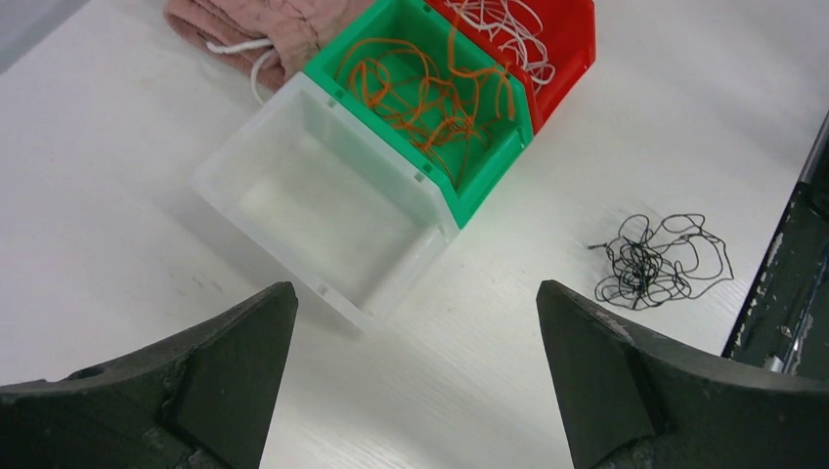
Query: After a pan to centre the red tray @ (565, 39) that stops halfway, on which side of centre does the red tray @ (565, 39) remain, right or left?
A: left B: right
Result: B: right
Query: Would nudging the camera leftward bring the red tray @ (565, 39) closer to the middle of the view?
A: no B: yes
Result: A: no
